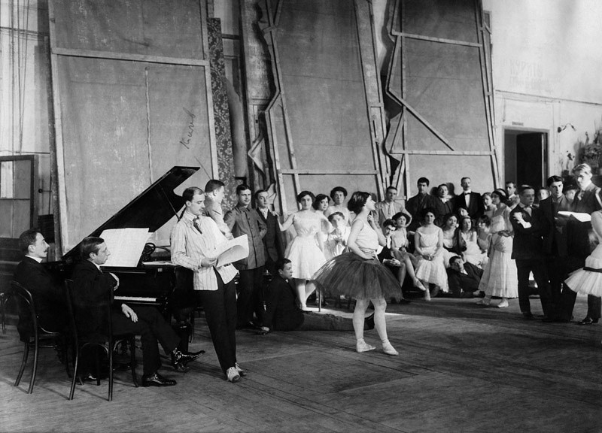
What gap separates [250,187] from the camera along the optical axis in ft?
31.5

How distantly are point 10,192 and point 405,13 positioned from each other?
6815 mm

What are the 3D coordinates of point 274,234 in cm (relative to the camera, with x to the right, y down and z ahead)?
(-30, 20, 761)

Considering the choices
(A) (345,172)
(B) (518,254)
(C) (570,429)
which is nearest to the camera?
(C) (570,429)

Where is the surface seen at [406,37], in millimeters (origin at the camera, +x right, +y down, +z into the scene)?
(1744, -2961, 11242)

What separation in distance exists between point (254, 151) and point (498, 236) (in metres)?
3.51

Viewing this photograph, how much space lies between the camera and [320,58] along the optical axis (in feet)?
33.9

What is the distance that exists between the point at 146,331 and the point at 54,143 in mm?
4149

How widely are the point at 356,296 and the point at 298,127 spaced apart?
4.91 m

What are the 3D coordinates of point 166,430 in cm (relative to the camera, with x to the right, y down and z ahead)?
(-73, 117, 371)

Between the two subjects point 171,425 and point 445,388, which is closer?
point 171,425

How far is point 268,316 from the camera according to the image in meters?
6.67

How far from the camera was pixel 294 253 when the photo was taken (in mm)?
7809

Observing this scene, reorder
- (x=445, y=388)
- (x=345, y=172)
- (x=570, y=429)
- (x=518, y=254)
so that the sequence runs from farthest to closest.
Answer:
(x=345, y=172) → (x=518, y=254) → (x=445, y=388) → (x=570, y=429)

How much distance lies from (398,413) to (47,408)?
215 cm

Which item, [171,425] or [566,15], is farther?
[566,15]

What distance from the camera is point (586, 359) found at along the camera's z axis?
5.42m

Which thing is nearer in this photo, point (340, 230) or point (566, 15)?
point (340, 230)

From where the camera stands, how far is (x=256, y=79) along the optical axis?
32.1 feet

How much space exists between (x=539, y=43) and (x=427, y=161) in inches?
120

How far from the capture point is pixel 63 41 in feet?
26.8

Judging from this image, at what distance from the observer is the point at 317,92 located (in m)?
10.2

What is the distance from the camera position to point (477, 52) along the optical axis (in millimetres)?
11992
